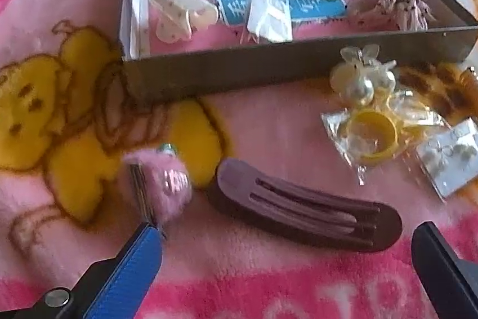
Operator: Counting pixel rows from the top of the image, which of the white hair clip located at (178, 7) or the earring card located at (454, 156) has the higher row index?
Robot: the earring card
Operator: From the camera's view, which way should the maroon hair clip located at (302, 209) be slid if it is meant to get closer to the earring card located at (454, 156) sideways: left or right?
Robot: right
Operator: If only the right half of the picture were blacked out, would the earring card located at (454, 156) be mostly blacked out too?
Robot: yes
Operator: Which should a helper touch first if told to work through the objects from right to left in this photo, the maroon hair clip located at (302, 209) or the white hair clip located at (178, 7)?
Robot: the maroon hair clip
